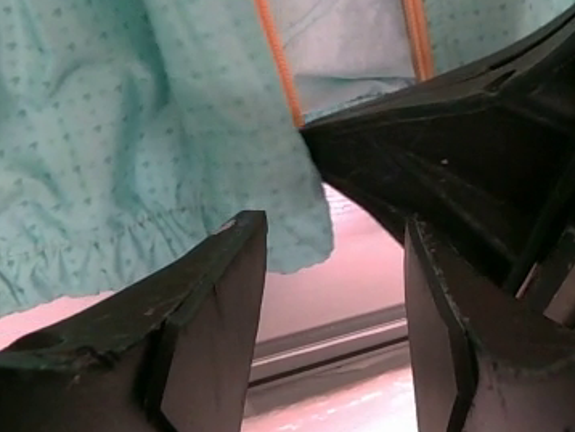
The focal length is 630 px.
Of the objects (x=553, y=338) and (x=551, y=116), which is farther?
(x=551, y=116)

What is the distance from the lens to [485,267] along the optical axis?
0.16 m

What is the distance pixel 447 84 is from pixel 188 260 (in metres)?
0.09

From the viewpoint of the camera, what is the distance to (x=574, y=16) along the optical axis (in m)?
0.13

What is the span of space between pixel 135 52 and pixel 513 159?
112mm

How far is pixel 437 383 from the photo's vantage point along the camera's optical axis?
0.09m

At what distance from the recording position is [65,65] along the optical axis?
0.570 feet

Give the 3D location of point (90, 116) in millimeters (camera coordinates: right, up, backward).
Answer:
(-56, 29, -186)

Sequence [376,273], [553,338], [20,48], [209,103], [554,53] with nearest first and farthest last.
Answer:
[553,338] < [554,53] < [20,48] < [209,103] < [376,273]

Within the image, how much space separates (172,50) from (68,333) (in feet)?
0.40

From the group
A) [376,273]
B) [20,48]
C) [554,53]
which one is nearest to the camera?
[554,53]

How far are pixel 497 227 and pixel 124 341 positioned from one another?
4.18 inches

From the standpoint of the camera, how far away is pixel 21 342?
8.0cm

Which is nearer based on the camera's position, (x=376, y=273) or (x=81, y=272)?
(x=81, y=272)

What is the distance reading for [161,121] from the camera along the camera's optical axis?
0.20 meters

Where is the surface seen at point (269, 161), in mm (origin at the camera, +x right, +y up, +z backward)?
(-5, 17, -194)

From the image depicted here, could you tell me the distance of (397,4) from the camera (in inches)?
8.96

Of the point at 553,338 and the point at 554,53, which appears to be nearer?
the point at 553,338

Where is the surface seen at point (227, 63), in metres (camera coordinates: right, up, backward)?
(-0.018, 0.046, -0.188)

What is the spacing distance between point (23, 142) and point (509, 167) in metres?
0.13

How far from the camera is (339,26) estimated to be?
219 millimetres

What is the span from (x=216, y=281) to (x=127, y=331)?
24mm

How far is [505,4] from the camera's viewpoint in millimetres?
228
